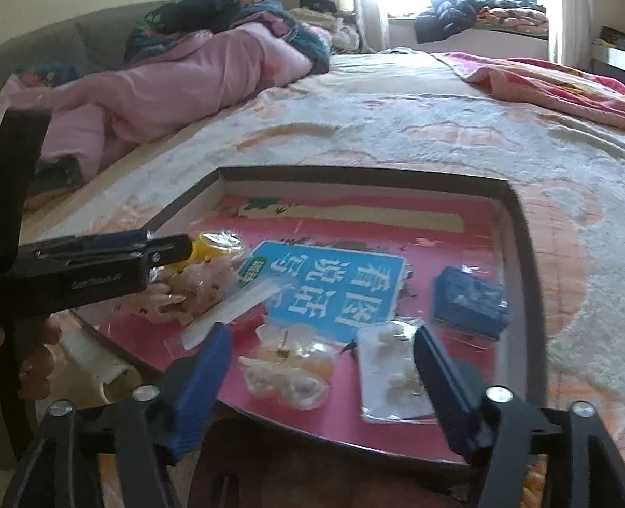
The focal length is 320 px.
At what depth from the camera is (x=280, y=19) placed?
87.9 centimetres

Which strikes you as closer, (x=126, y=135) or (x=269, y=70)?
(x=126, y=135)

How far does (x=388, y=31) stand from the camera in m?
2.062

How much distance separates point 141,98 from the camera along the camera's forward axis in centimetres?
58.4

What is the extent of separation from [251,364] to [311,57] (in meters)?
1.133

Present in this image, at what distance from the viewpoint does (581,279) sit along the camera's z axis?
177 mm

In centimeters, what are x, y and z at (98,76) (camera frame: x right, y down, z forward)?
(-50.5, -40.9, 53.1)

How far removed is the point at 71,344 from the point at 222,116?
2.151ft

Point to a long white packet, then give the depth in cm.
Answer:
[232, 310], 18.7 cm

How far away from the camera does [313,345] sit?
153 mm

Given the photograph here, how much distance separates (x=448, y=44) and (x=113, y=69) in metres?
2.361

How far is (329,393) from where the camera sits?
0.155 m

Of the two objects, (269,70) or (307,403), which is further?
(269,70)

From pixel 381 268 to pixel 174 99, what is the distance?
0.668m

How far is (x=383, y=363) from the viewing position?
0.152 m

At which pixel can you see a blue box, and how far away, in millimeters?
(468, 302), 146 millimeters

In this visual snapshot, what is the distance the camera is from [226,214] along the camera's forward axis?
12.71 inches

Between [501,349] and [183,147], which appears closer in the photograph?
[501,349]

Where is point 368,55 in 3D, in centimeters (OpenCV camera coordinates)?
(27.3, -99.0, 135.2)
